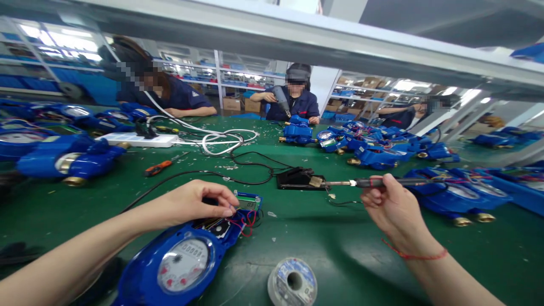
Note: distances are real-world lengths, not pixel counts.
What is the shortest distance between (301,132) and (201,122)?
0.66 metres

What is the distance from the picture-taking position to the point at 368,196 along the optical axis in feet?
0.78

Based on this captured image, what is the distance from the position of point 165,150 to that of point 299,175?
1.661 ft

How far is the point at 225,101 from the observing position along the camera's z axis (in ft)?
13.20

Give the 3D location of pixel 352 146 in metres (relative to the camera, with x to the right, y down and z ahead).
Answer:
(0.363, -0.047, 0.631)

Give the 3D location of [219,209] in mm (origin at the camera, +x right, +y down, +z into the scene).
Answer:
(-80, 107, 197)

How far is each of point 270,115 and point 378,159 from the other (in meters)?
1.10

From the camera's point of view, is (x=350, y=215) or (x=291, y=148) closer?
(x=350, y=215)

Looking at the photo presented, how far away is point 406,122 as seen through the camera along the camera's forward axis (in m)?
1.40

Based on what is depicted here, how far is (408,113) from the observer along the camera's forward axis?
56.52 inches

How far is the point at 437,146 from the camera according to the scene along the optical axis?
673 mm

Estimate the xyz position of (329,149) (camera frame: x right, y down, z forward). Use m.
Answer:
(0.252, -0.029, 0.625)

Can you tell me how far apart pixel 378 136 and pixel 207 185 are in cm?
87.7

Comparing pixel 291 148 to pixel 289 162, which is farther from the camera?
pixel 291 148

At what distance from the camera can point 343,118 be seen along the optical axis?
4.71 m

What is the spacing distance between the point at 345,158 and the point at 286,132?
12.70 inches

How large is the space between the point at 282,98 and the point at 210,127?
55.1 cm

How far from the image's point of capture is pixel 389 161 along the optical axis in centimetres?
52.2

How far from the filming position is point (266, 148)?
62.3cm

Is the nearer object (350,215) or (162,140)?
(350,215)

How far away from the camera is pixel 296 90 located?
1072 millimetres
